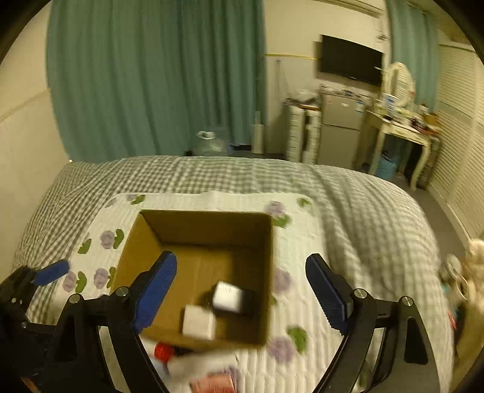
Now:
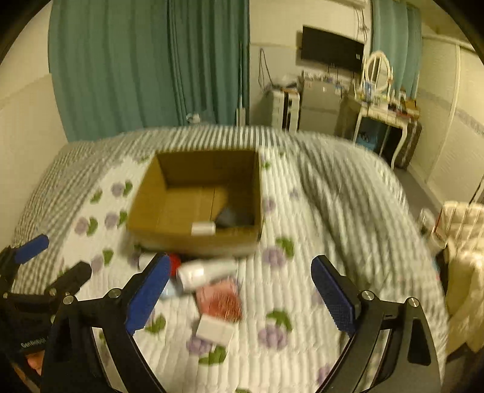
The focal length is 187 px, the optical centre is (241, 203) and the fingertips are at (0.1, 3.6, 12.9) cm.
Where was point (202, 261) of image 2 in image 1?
[197, 354]
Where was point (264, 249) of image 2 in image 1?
[272, 338]
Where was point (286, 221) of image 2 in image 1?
[302, 305]
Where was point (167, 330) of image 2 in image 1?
out of view
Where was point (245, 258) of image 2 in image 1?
[248, 347]
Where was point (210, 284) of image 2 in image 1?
[206, 376]
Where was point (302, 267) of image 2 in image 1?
[313, 366]
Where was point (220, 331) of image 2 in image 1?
out of view
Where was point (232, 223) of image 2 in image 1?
[235, 308]
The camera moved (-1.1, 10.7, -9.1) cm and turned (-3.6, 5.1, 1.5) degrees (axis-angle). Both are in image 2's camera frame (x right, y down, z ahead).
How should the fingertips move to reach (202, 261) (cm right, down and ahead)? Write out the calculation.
Match in image 1: (197, 354)
Lens distortion: too large to triangulate
Depth ≈ 31.2 cm
Right of the camera ≈ -6.8 cm
Down from the camera ≈ 10.2 cm
Offset = (right, down, depth) - fingertips = (-6.8, 10.2, 31.2) - (0.1, 3.6, 12.9) = (-6.9, 6.6, 18.3) cm
Between the fingers? no
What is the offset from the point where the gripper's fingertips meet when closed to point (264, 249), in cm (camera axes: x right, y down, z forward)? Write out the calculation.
Match in image 1: (272, 338)
Lens distortion: too large to triangulate
Depth ≈ 33.4 cm
Right of the camera ≈ 4.3 cm
Down from the camera ≈ 8.6 cm
Offset = (right, down, depth) - fingertips = (4.3, 8.6, 33.4) - (0.1, 3.6, 12.9) = (4.2, 5.0, 20.5) cm
Between the fingers? no
